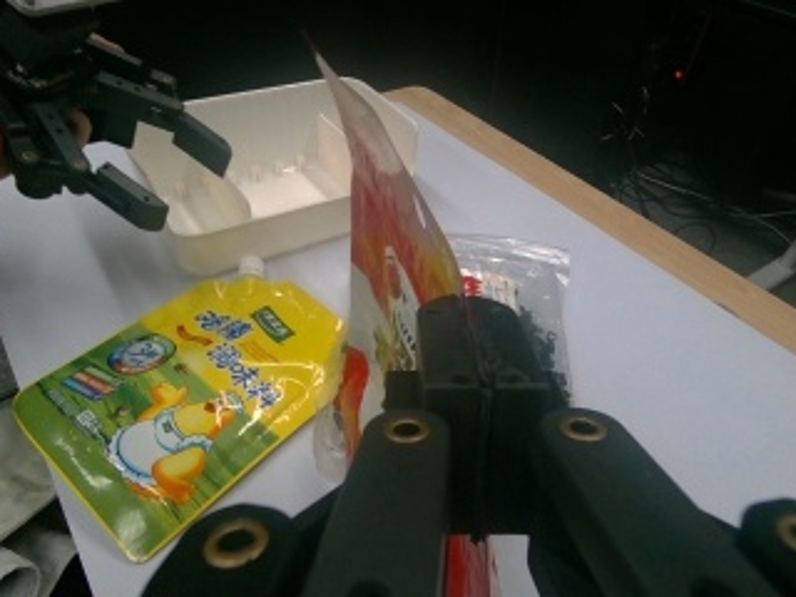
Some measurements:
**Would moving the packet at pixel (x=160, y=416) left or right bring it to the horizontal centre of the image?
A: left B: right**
B

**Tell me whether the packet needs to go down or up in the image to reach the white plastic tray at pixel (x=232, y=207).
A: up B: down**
A

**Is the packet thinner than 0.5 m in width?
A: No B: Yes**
B

